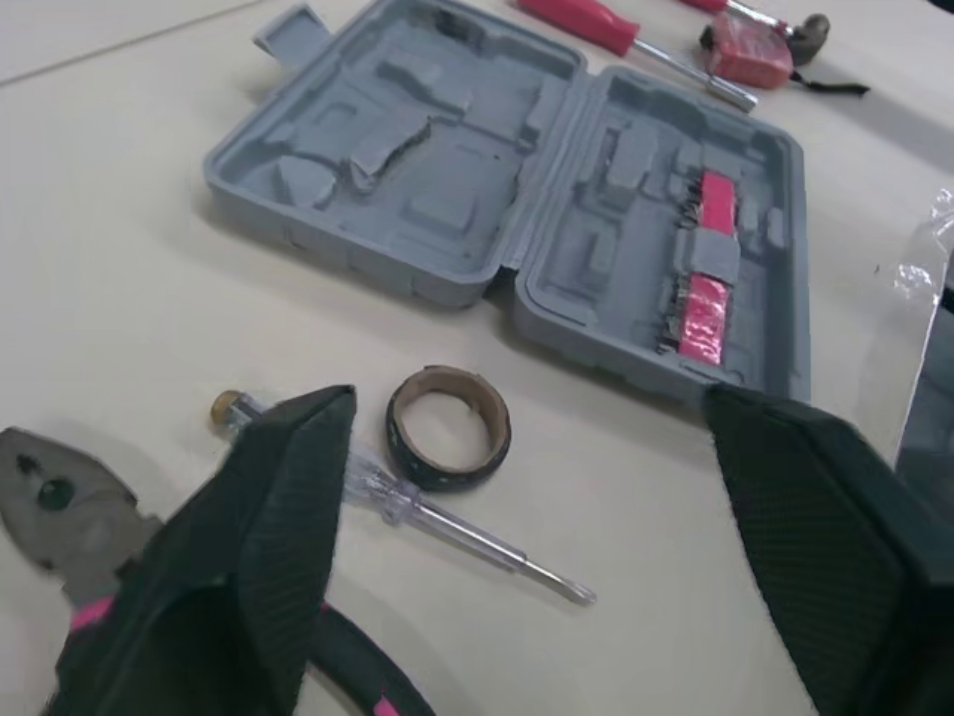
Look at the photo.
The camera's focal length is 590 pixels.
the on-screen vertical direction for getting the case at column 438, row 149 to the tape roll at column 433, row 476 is down
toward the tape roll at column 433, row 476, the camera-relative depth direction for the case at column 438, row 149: closer
